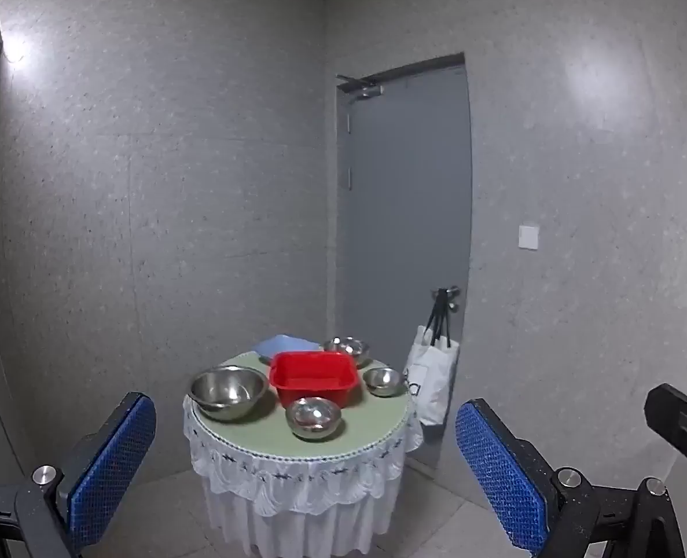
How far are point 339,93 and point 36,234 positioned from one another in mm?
1995

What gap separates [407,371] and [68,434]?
1.910 metres

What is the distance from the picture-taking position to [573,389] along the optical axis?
51.67 inches

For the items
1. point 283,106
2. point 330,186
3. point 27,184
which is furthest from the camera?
point 330,186

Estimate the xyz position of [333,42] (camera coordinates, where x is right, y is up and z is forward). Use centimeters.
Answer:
(-2.7, 169.1, 218.1)

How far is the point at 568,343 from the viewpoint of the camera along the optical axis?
52.64 inches

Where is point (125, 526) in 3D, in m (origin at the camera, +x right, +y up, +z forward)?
(-0.994, -1.190, 1.171)

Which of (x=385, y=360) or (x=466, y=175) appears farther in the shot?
(x=385, y=360)

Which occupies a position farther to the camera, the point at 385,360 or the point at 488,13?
the point at 385,360

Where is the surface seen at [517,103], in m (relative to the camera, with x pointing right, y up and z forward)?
(0.830, 0.806, 1.394)

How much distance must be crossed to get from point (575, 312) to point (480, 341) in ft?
1.679

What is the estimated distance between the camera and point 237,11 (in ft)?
5.289

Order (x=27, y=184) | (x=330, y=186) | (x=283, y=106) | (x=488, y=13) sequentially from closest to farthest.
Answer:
(x=27, y=184), (x=488, y=13), (x=283, y=106), (x=330, y=186)

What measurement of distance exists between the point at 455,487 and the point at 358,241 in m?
1.615

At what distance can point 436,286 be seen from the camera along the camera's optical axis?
6.130ft

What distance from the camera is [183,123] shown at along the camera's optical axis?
1.578m

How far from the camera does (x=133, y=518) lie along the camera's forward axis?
123.8 centimetres

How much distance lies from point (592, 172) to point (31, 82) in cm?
248.5

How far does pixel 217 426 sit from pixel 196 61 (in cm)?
174.5

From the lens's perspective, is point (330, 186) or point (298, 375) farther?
point (330, 186)

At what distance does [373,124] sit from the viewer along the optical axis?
2089 mm

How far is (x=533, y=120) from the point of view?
4.438 feet

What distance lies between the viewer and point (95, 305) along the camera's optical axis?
4.708 feet
